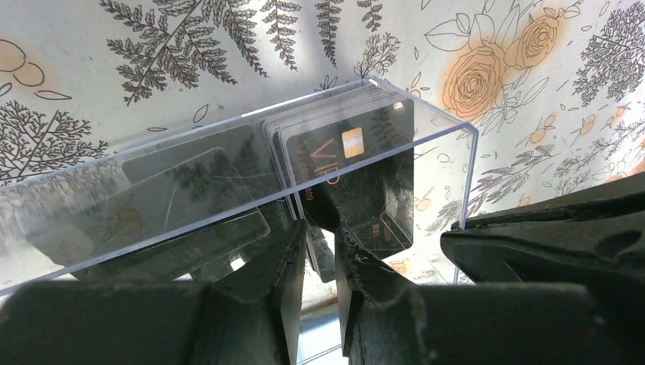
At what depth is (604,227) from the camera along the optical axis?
2.91 inches

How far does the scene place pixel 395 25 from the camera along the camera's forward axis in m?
0.141

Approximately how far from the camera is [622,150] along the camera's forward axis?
264mm

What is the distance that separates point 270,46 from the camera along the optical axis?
0.418 ft

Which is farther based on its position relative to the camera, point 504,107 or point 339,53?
point 504,107

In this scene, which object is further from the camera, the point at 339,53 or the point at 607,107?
the point at 607,107

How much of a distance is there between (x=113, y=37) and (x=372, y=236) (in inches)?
5.22

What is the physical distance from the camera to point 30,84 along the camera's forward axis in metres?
0.107

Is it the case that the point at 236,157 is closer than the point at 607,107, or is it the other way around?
the point at 236,157

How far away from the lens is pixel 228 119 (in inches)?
5.39

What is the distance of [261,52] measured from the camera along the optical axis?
12.8 cm

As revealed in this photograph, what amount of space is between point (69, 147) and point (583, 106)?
288mm

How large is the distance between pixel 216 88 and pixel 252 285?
0.086 m

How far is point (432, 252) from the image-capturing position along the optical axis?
0.245m

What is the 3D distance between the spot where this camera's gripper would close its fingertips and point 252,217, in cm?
3.5

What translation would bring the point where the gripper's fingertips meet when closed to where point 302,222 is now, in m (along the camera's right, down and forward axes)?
(-0.007, -0.003, -0.010)

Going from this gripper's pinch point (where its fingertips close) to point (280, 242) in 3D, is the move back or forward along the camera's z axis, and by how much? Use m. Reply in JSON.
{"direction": "back", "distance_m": 0.037}

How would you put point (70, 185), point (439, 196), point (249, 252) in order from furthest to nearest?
1. point (439, 196)
2. point (249, 252)
3. point (70, 185)

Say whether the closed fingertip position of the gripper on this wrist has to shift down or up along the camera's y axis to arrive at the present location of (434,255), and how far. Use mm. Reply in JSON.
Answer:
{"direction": "down", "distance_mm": 34}

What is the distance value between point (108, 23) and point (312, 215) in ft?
0.332

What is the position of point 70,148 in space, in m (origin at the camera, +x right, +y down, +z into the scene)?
(-0.095, -0.014, 0.121)

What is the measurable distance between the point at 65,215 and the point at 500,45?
0.217 meters

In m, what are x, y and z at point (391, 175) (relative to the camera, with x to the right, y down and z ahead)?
(0.030, -0.005, 0.146)

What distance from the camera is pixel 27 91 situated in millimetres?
108

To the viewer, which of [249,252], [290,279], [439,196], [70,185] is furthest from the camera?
[439,196]

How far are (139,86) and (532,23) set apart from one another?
0.614ft

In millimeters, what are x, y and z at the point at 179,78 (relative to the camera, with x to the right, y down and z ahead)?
(-54, -40, 122)
